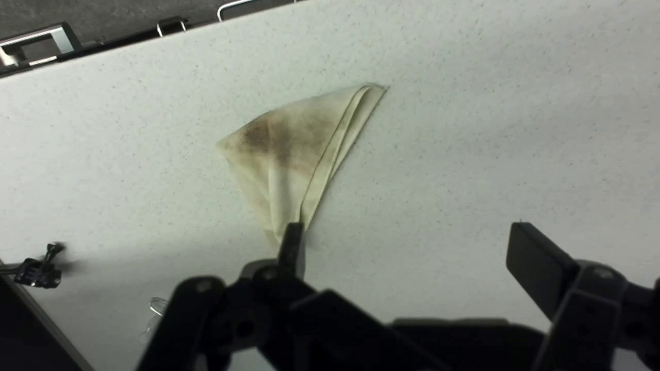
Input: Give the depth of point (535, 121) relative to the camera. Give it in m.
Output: 0.439 m.
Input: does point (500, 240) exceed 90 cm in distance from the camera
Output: No.
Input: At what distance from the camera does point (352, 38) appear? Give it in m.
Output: 0.397 m.
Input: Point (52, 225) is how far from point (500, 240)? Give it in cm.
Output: 62.7 cm.
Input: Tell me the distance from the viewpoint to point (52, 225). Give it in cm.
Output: 53.2 cm.
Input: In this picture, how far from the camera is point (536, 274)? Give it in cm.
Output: 13.7 cm.
